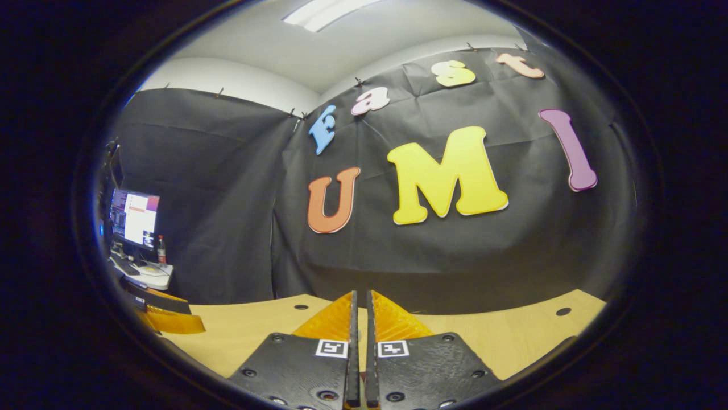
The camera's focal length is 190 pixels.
<question>depth of the surface at (507, 134)
I need it in millimetres. Reply in plain English.</question>
<answer>The distance from the camera to the surface at (507, 134) comes out to 397 mm.</answer>
<question>Camera distance of the surface at (499, 155)? I need it in millimetres. Reply in plain English.</question>
<answer>In camera coordinates, the surface at (499, 155) has a depth of 414 mm.</answer>
<question>Of the surface at (312, 327) and the surface at (338, 201), which lies nearer to the camera? Reply in plain English.</question>
<answer>From the camera's viewpoint, the closer of the surface at (312, 327) and the surface at (338, 201) is the surface at (312, 327).</answer>
<question>Which sits in front relative to the camera, the surface at (322, 78) or the surface at (483, 257)? Reply in plain English.</question>
<answer>From the camera's viewpoint, the closer of the surface at (322, 78) and the surface at (483, 257) is the surface at (483, 257).</answer>
<question>Give the depth of the surface at (346, 86) relative to the camera. I need it in millimetres. Reply in plain English.</question>
<answer>The surface at (346, 86) sits 1668 mm from the camera.</answer>
<question>How far apart, point to point, are the surface at (483, 257) and the surface at (312, 327)? I need it in millimetres. Reply in plain English.</question>
<answer>The direct distance between the surface at (483, 257) and the surface at (312, 327) works out to 472 mm.</answer>
